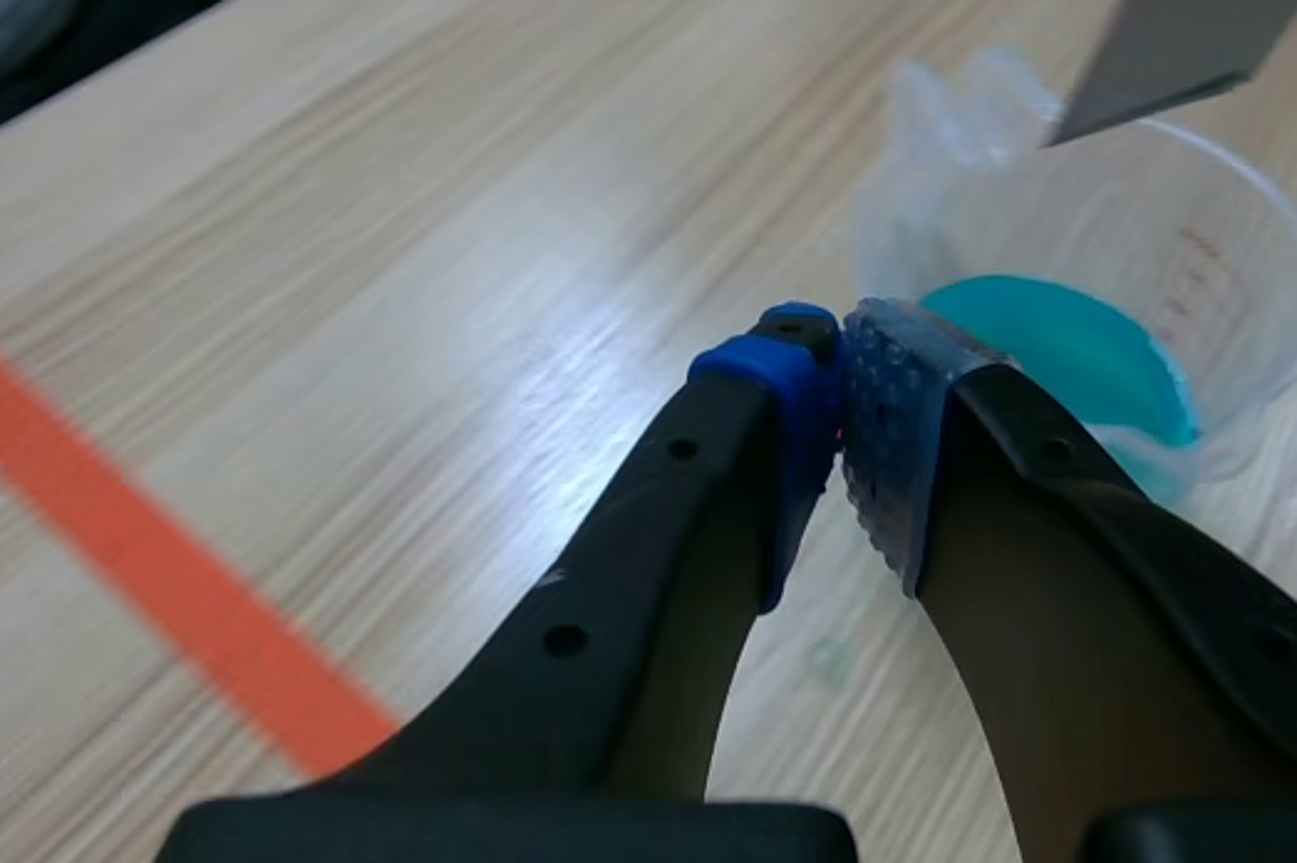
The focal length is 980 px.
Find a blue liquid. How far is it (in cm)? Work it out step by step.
Location: (1107, 370)
Endpoints: (981, 278), (1197, 437)
Size in pixels = √((1197 - 981)² + (437 - 278)²) = 268 px
Actual size ≈ 6.6 cm
Distance = focal length · actual size / size in pixels = 980 · 6.6 / 268 = 24.1 cm
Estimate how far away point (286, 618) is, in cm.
23.4
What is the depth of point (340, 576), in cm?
24.1
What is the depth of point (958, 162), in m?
0.234
